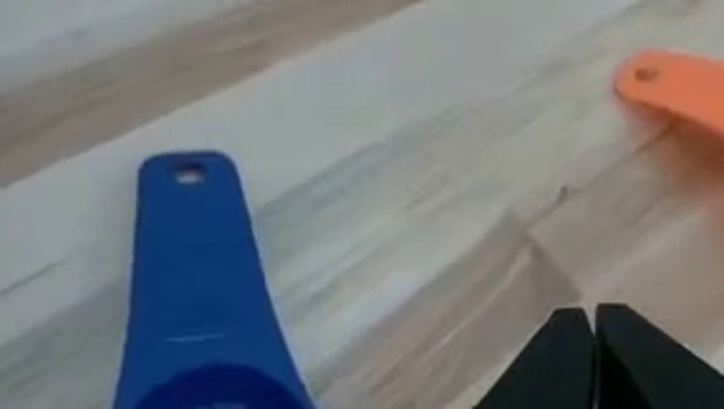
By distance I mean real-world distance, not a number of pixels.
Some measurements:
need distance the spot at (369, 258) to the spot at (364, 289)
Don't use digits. eleven millimetres
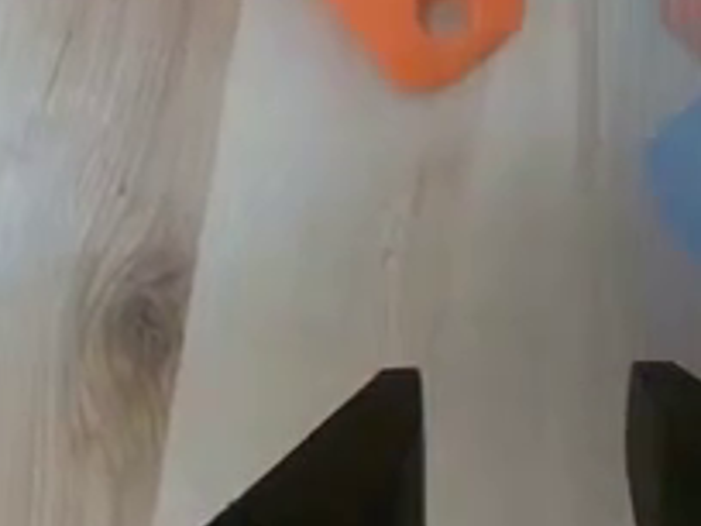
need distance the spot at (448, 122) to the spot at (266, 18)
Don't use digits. thirty-six millimetres
